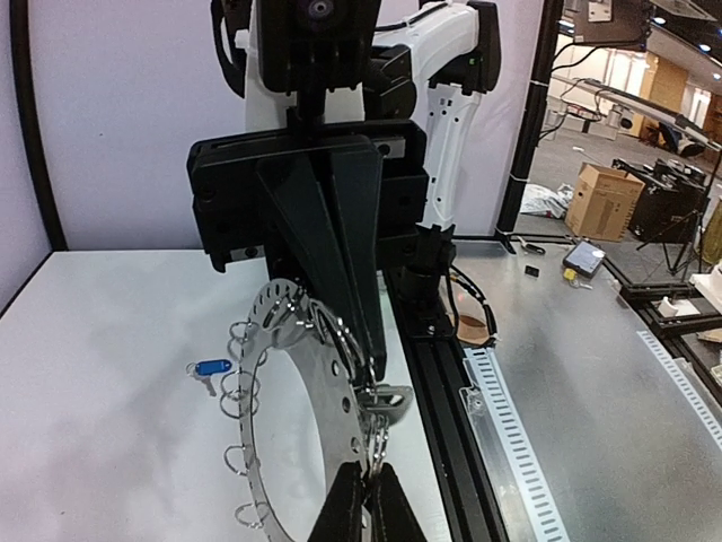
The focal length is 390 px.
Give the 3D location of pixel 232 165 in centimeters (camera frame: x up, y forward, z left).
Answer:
(3.9, 13.3, 4.4)

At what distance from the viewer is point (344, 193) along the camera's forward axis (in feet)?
0.415

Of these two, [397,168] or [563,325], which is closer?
[397,168]

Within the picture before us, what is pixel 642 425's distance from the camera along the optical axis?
41.6 centimetres

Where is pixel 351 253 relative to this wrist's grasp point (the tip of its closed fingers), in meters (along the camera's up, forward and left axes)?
(0.060, 0.025, 0.003)

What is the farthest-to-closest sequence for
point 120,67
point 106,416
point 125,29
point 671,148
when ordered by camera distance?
point 671,148, point 120,67, point 125,29, point 106,416

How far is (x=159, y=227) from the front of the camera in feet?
2.390

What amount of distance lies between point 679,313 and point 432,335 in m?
0.577

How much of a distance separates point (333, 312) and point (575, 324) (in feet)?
2.068

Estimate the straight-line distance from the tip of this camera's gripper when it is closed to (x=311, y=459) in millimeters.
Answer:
268

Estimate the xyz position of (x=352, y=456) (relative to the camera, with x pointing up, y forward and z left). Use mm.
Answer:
(-49, 97, 0)

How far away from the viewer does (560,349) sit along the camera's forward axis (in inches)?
21.52

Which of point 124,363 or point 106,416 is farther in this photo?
point 124,363

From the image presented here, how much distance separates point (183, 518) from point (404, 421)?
271 mm

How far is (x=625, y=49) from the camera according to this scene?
1.614 ft

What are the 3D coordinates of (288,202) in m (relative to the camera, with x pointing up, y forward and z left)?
(0.023, 0.124, 0.021)

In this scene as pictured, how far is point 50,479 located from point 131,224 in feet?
1.800

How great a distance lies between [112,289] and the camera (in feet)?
1.935

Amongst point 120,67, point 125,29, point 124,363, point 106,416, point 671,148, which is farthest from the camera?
point 671,148

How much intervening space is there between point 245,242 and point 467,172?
26.23 inches

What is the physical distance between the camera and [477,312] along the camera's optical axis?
1.992ft

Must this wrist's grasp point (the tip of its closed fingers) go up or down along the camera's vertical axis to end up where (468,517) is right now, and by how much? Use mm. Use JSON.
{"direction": "down", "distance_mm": 196}

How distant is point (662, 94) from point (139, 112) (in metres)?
4.673

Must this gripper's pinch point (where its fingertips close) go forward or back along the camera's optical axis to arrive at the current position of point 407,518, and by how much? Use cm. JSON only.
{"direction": "back", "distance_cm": 2.8}

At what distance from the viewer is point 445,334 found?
0.556 meters

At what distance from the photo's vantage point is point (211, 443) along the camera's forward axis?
0.386 metres

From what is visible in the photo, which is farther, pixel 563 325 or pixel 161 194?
pixel 161 194
